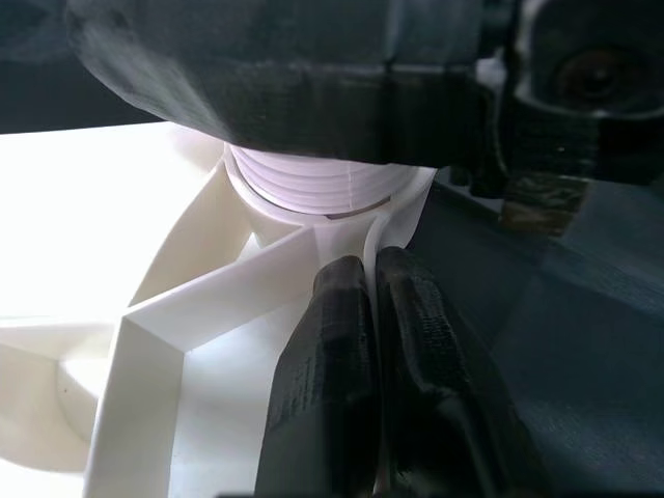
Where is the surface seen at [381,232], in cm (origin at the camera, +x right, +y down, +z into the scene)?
(1.1, -0.4, 10.1)

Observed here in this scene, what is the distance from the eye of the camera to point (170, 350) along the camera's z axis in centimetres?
12.3

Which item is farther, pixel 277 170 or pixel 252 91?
pixel 277 170

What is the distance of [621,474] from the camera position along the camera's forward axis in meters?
0.107

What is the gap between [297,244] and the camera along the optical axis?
4.07 inches

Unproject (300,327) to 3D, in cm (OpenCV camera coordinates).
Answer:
(-0.6, 1.4, 7.2)

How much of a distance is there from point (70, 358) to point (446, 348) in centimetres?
13.0

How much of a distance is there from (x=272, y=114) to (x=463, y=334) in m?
0.043

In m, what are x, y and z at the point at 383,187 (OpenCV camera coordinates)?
(0.011, -0.014, 0.097)

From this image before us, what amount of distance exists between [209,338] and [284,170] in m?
0.064

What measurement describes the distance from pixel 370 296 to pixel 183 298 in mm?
51

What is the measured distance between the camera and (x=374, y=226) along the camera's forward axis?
99 millimetres

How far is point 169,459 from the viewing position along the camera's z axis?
11.5 cm

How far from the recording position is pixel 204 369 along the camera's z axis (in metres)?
0.128

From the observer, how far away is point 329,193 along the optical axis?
94 mm

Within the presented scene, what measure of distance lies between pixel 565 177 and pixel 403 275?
3.0 cm

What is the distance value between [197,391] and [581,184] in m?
0.113

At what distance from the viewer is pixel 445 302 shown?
2.80 inches

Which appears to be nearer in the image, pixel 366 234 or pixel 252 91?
pixel 252 91

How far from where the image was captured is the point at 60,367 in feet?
0.451

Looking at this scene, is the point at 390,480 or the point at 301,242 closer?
the point at 390,480
